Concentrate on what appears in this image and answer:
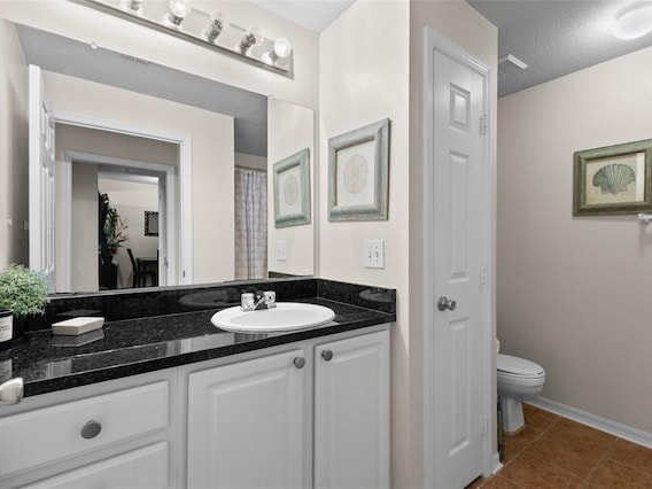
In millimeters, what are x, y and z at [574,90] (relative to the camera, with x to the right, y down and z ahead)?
(1687, -1047, 2310)

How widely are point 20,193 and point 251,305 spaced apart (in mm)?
882

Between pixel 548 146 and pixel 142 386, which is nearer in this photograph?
pixel 142 386

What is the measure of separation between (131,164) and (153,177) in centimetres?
9

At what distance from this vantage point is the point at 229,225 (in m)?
1.74

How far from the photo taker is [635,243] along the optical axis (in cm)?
206

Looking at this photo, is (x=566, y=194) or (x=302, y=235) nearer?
(x=302, y=235)

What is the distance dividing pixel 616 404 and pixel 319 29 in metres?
2.88

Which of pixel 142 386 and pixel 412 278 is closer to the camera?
pixel 142 386

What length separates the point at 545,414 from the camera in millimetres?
2384

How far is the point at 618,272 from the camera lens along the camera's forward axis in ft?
7.00

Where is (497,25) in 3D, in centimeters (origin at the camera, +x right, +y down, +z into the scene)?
(92, -117, 184)

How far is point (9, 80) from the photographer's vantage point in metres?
1.21

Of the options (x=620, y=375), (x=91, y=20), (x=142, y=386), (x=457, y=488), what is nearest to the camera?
(x=142, y=386)

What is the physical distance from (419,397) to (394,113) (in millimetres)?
1228

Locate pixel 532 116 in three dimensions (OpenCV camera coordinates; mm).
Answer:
(1528, -948, 2536)

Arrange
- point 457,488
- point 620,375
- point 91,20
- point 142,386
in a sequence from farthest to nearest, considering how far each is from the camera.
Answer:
point 620,375 → point 457,488 → point 91,20 → point 142,386

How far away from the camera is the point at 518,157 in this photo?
2.62 metres

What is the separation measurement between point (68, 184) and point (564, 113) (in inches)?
114

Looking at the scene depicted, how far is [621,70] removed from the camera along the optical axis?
2.10 m

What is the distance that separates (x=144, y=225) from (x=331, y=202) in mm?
867

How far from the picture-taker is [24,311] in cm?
110

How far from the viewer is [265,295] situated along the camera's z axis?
155 cm
